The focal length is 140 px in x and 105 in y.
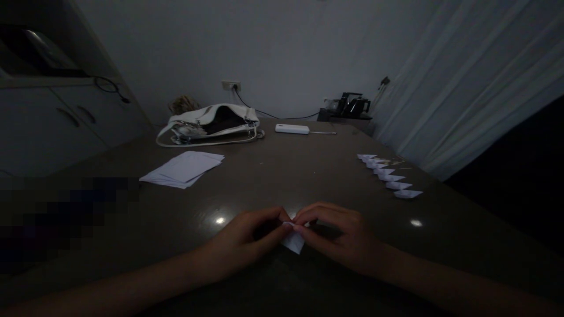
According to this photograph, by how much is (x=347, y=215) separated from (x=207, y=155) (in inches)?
15.17

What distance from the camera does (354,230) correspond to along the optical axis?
152mm

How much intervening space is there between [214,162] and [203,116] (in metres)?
0.29

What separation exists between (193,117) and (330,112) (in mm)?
1155

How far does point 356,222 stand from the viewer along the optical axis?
152 millimetres

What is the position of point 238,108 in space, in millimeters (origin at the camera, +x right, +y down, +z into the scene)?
(-172, -253, 519)

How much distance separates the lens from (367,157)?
45.4 cm

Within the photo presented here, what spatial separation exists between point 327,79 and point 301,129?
1094 millimetres

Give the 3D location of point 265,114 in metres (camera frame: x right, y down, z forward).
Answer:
(-0.200, -0.634, 1.459)

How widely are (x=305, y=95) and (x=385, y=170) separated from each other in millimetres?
1327

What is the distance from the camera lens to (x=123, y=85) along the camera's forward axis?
2.942 ft

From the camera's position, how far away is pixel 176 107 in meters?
1.18

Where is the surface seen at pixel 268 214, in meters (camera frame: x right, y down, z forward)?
(-0.021, 0.090, 0.176)

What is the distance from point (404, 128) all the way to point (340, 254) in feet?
4.59

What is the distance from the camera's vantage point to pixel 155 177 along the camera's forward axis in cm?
29.0

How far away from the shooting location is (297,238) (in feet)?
0.58

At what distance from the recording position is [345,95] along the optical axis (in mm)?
1277

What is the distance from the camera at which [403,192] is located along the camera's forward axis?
1.013 ft
